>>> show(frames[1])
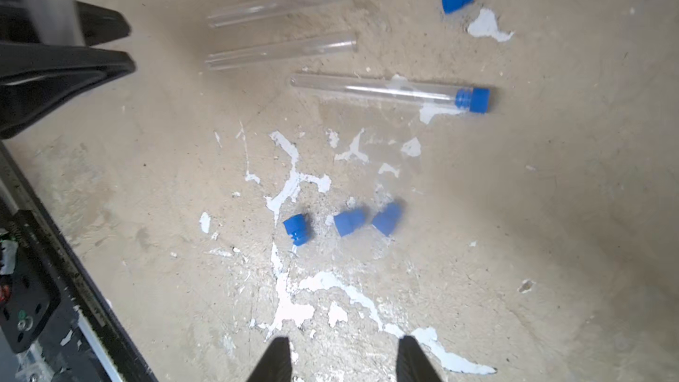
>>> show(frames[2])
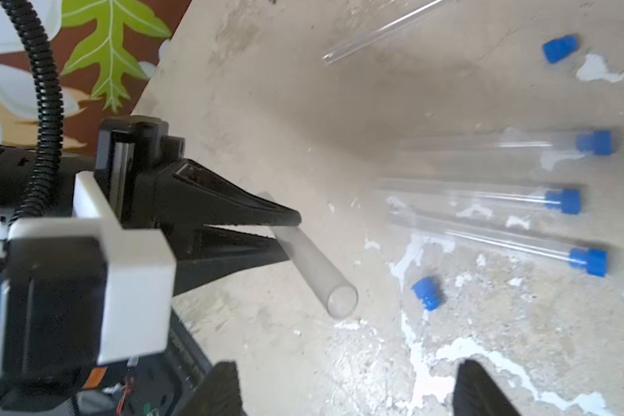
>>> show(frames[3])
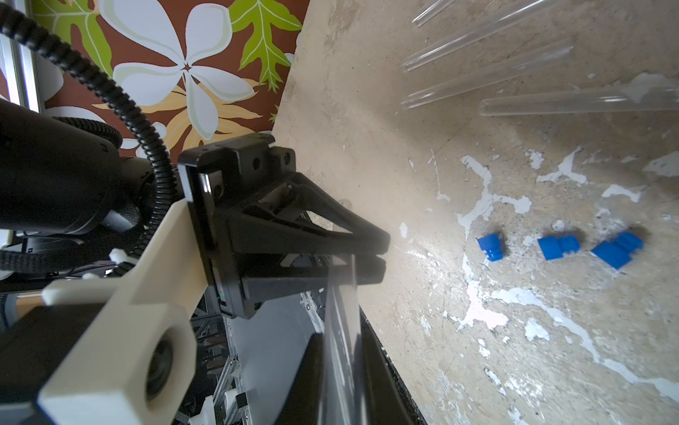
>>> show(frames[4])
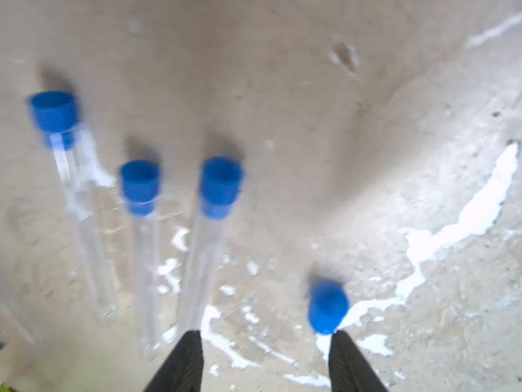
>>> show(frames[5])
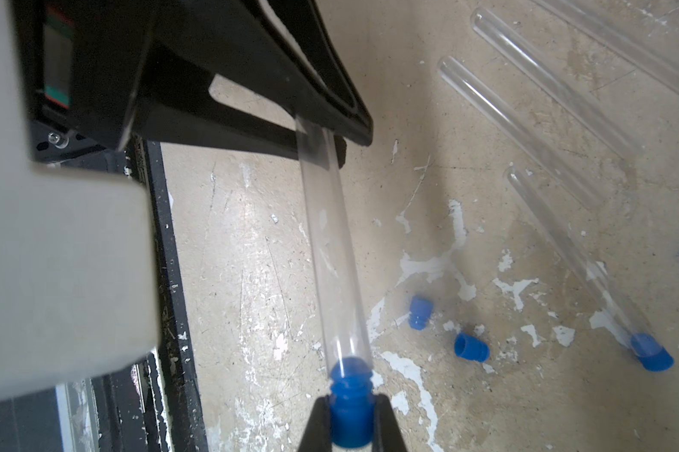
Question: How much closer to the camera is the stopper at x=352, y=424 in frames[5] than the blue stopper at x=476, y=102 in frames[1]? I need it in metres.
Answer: 0.129

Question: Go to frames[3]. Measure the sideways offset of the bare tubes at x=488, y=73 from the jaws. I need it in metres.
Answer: right by 0.135

